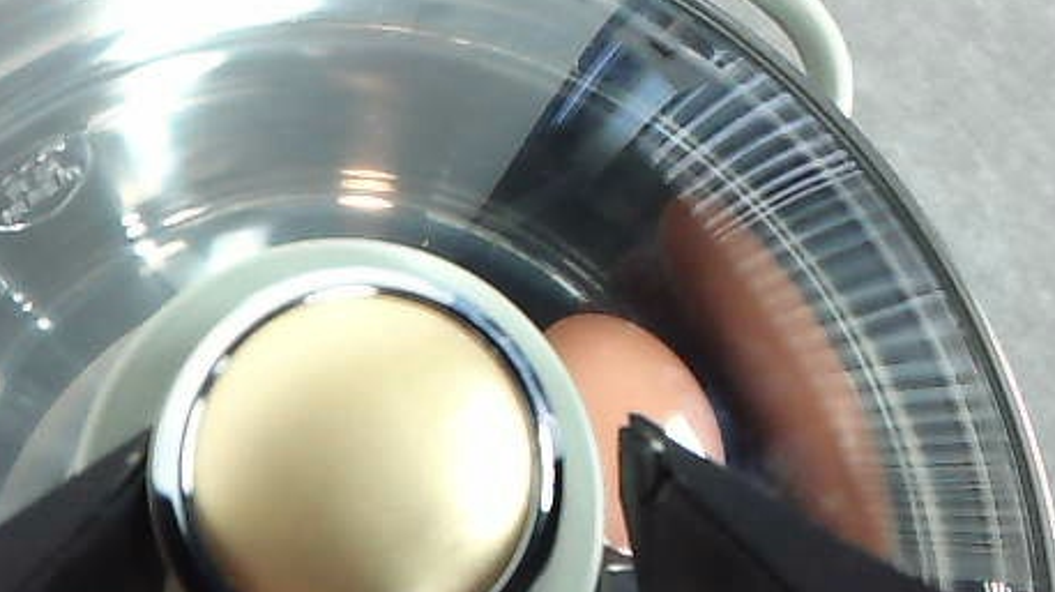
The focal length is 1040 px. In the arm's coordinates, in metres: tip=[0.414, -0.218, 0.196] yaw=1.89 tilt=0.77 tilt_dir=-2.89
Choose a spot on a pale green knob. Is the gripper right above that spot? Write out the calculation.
Pale green knob: at (365, 464)
Spot straight below the gripper: (398, 456)
Error right in the image ~ -0.004 m
Error up in the image ~ -0.004 m
Image right, in the arm's axes = (cos(yaw), sin(yaw)) = (cos(1.89), sin(1.89)) = (-0.314, 0.949)
Image up, in the arm's axes = (-sin(yaw), cos(yaw)) = (-0.949, -0.314)
Move = error right * image right + error up * image up = -0.004 * (-0.314, 0.949) + (-0.004) * (-0.949, -0.314) = (0.005, -0.003) m
Target = tip + move = (0.414, -0.218) + (0.005, -0.003) = (0.419, -0.221) m
Length of the move = sqrt(0.005**2 + (-0.003)**2) = 0.006 m
Lined up (within 0.02 m)? 0.006 < 0.02, so yes
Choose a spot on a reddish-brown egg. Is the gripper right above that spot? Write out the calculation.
Reddish-brown egg: at (641, 385)
Spot straight below the gripper: (398, 456)
Error right in the image ~ 0.063 m
Error up in the image ~ 0.039 m
Image right, in the arm's axes = (cos(yaw), sin(yaw)) = (cos(1.89), sin(1.89)) = (-0.314, 0.949)
Image up, in the arm's axes = (-sin(yaw), cos(yaw)) = (-0.949, -0.314)
Move = error right * image right + error up * image up = 0.063 * (-0.314, 0.949) + 0.039 * (-0.949, -0.314) = (-0.057, 0.048) m
Target = tip + move = (0.414, -0.218) + (-0.057, 0.048) = (0.357, -0.170) m
Length of the move = sqrt((-0.057)**2 + 0.048**2) = 0.075 m
Lined up (within 0.02 m)? 0.075 >= 0.02, so no
